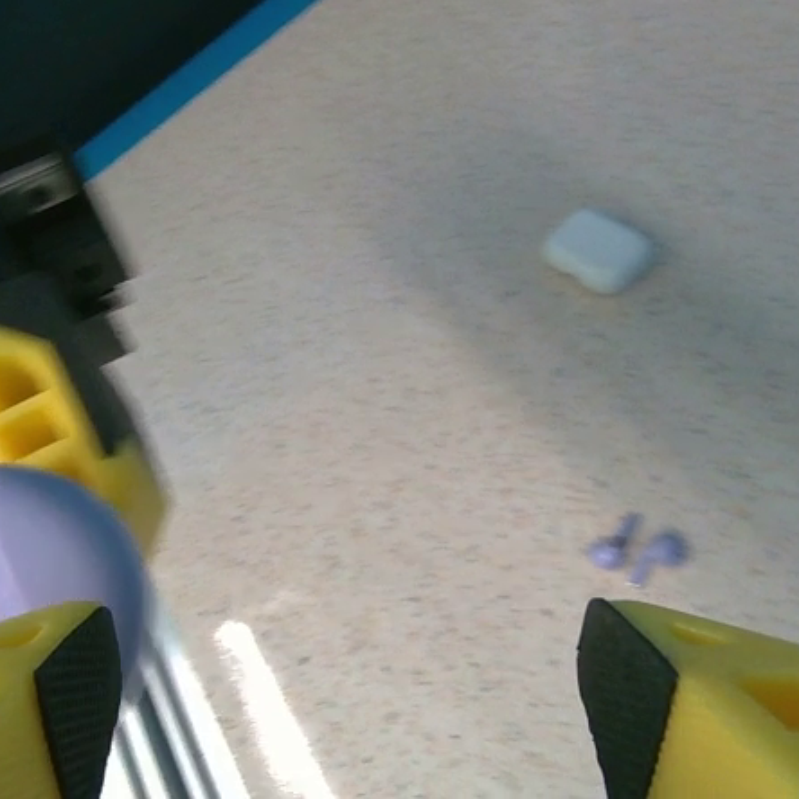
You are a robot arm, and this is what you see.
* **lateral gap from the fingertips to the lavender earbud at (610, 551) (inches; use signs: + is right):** 5.4
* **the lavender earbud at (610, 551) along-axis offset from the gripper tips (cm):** 21.4
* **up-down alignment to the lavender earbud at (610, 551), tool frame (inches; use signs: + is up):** -6.6
